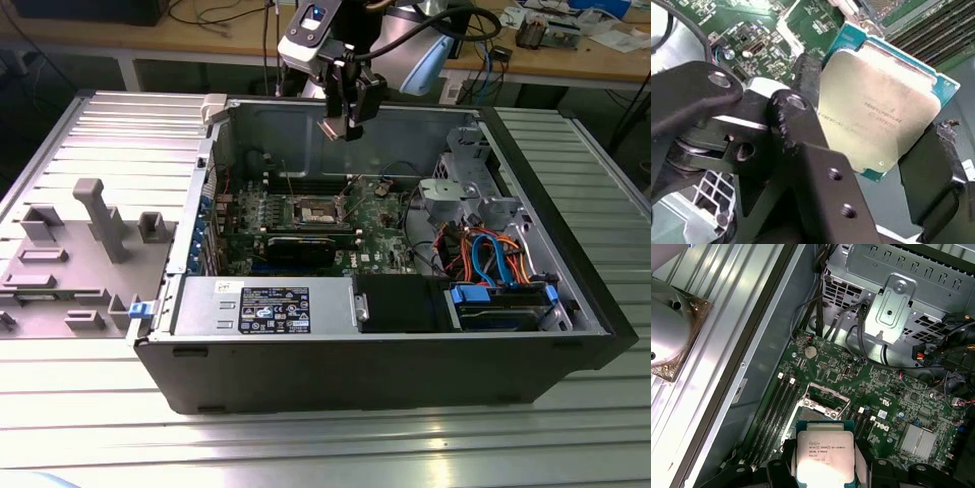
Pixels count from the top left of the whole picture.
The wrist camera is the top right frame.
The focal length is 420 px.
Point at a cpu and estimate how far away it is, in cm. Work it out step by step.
Location: (881, 113)
Edges: (820, 78), (921, 135)
Apparent span = sqrt((921 - 820)^2 + (135 - 78)^2) = 116 px
Physical span ≈ 4.1 cm
Depth = focal length * physical span / apparent span = 420 * 4.1 / 116 = 14.8 cm
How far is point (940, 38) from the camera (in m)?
0.313
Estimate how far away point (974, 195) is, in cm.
11.7
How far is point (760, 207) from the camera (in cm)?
10.0
